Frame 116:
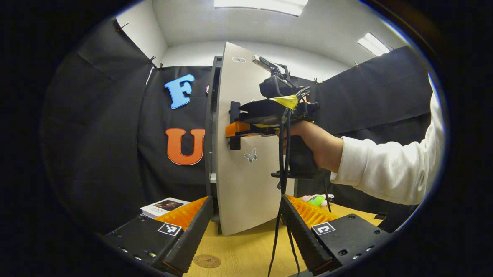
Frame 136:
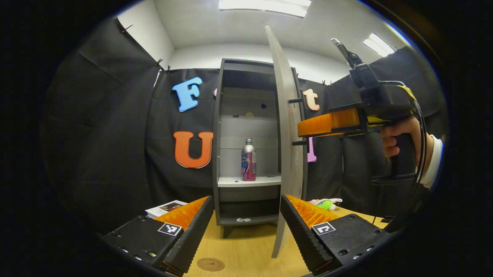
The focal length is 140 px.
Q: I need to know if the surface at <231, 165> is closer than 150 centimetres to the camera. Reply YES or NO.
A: YES
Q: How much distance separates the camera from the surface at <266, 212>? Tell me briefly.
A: 55.8 centimetres or so.
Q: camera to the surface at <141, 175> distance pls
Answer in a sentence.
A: I'd say 67.6 centimetres.
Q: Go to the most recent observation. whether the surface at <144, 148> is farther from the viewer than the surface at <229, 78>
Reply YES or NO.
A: YES
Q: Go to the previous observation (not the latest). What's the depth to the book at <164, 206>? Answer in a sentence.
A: The book at <164, 206> sits about 47.9 centimetres away.
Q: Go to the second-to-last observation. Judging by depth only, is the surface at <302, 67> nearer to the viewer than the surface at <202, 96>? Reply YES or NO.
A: NO
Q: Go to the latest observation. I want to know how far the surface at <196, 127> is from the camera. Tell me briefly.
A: About 94.5 centimetres from the camera.
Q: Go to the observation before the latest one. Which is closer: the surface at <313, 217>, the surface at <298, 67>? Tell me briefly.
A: Should be the surface at <313, 217>.
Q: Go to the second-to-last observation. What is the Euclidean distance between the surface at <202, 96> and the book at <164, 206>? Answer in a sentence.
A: I get 91.3 centimetres.
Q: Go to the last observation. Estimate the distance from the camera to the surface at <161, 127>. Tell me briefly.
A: Somewhere near 86.8 centimetres.
